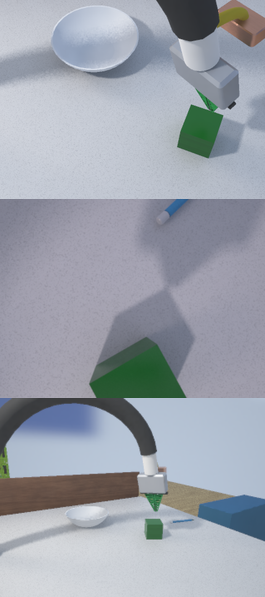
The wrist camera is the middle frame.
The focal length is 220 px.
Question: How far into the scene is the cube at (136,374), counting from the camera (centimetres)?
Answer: 14.9 cm.

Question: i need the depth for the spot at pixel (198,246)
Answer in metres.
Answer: 0.217 m.

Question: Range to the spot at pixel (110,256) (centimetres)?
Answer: 20.9 cm.

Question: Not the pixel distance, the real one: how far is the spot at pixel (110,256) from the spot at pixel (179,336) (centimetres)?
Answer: 10.2 cm.

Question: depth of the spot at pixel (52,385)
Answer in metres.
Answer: 0.196 m.

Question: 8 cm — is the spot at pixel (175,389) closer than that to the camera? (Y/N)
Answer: N.

